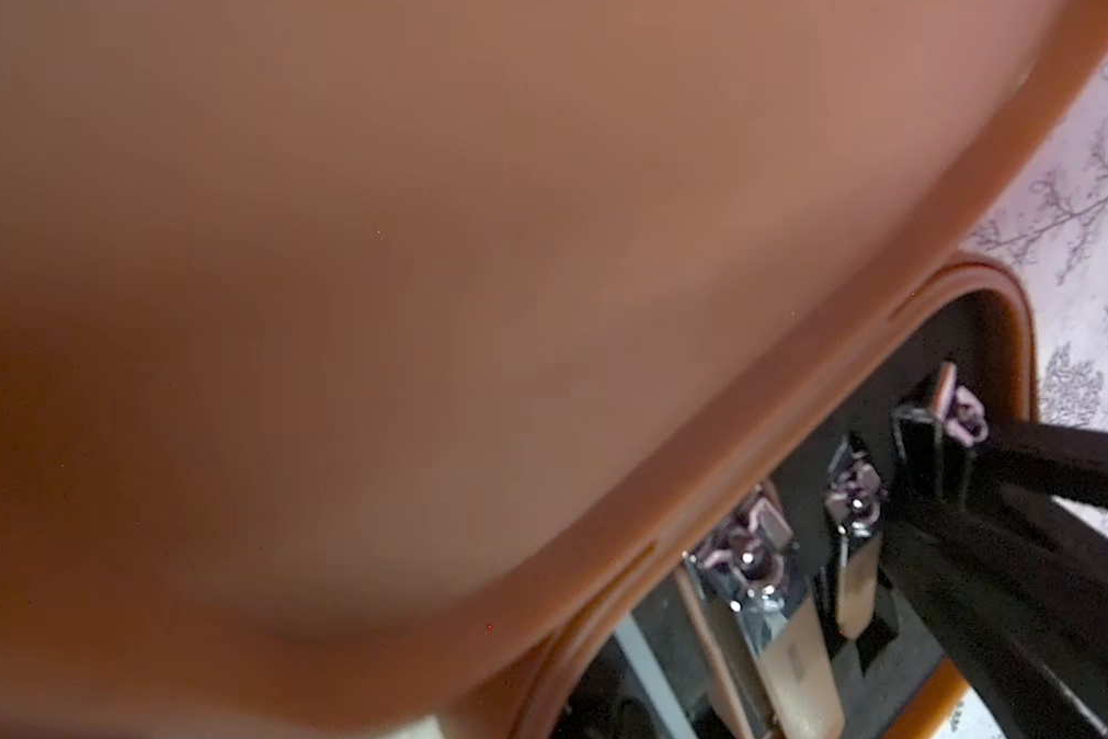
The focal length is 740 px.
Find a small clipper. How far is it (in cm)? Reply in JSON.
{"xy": [857, 487], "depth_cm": 12.0}
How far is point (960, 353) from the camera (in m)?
0.133
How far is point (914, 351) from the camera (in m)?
0.124
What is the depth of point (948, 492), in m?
0.125
